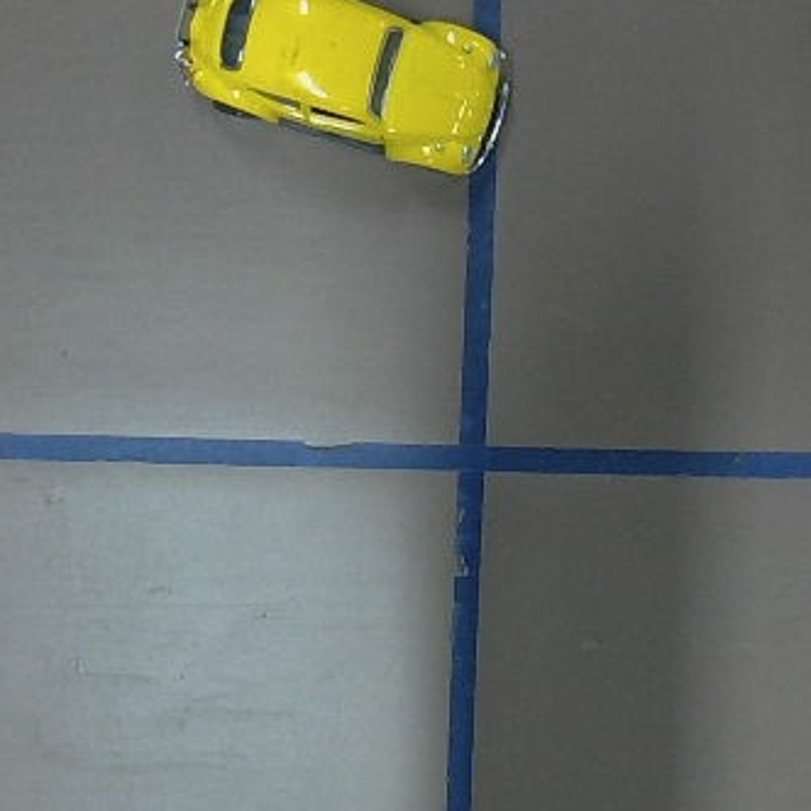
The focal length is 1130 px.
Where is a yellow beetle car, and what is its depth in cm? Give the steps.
Pixel: (277, 50)
Opposite edges: (182, 21), (504, 113)
Apparent size = √((504 − 182)² + (113 − 21)²) = 335 px
Physical size ≈ 11.5 cm
Depth = focal length × physical size ÷ apparent size = 1130 × 11.5 ÷ 335 = 38.8 cm
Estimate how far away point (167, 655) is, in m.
0.45
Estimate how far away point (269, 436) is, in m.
0.43
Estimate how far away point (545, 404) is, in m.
0.43
